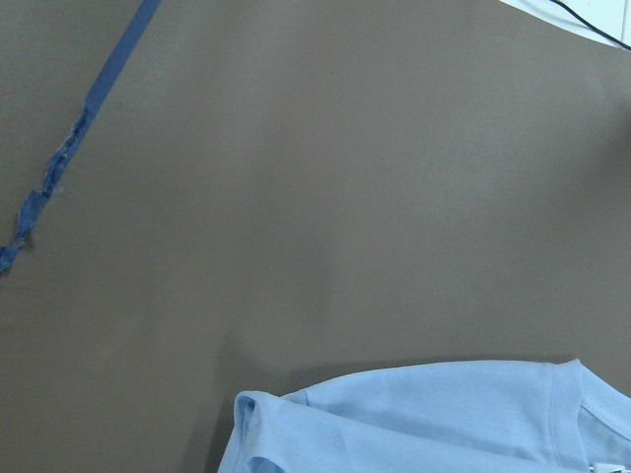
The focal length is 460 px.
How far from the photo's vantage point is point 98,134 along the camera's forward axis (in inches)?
10.10

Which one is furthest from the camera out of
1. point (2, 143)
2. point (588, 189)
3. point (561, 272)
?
point (588, 189)

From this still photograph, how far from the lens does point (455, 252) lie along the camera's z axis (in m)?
0.280

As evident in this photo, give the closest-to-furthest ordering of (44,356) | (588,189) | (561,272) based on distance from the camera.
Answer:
(44,356) → (561,272) → (588,189)

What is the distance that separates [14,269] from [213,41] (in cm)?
17.4

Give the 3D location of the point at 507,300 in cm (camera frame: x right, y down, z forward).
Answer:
(11.6, 3.7, 27.8)

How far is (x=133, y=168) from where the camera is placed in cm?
25.5

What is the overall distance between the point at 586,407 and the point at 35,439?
0.966 ft

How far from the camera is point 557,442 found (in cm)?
25.8

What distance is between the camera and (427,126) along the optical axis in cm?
30.1

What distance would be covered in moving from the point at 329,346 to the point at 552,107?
0.768 feet

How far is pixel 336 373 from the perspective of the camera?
0.247 metres

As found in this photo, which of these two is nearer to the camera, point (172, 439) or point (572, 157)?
point (172, 439)

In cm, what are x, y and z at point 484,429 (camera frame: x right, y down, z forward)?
(9.3, 10.4, 25.2)

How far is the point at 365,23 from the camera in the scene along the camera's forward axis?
12.37 inches

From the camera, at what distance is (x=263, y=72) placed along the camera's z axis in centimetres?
28.8

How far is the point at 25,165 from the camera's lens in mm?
244

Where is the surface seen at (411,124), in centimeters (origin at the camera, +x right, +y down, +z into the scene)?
(6.2, -7.5, 29.9)

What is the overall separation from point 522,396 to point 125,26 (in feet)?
1.052

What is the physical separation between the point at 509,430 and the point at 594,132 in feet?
0.712

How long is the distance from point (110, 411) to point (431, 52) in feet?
0.967

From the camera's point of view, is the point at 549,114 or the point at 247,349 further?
the point at 549,114

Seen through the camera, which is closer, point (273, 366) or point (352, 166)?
point (273, 366)
